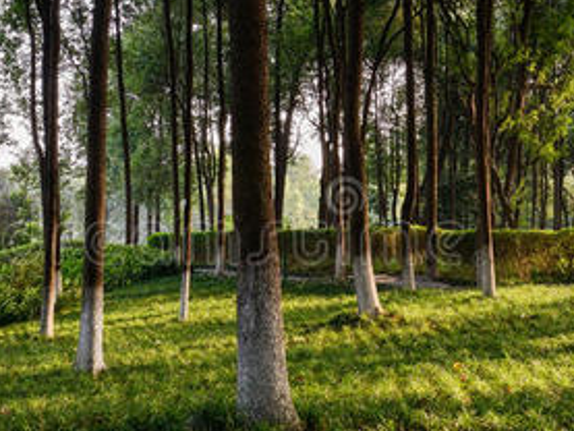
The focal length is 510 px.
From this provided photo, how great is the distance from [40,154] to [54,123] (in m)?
4.11

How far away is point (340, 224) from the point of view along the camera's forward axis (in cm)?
1771

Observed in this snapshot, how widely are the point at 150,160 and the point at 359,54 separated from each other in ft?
75.2

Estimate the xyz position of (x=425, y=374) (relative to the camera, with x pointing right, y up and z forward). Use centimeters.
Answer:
(179, -210, 686)

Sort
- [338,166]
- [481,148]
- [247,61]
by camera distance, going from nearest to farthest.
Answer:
[247,61]
[481,148]
[338,166]

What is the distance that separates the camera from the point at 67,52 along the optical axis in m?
21.8

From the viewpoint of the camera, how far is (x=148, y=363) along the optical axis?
826cm

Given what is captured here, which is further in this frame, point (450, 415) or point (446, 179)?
point (446, 179)

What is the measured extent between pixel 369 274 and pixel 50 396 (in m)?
6.89

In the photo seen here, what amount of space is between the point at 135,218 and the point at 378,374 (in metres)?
28.0

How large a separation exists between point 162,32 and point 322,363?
920 inches

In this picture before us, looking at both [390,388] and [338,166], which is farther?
[338,166]

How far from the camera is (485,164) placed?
1332 cm

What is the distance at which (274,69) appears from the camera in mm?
24909

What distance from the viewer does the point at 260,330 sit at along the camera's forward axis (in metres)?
4.95

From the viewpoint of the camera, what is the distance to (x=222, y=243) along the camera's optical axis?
67.8 feet

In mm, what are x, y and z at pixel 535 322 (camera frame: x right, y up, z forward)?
(4720, -2068, 10235)

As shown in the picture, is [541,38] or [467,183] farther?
[467,183]

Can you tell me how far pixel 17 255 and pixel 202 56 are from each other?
14579mm

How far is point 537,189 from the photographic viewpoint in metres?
35.1

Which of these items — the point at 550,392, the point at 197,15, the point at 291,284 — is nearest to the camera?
the point at 550,392

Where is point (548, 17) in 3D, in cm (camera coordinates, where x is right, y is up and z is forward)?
(875, 672, 1822)

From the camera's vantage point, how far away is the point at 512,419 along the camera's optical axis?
16.8 feet
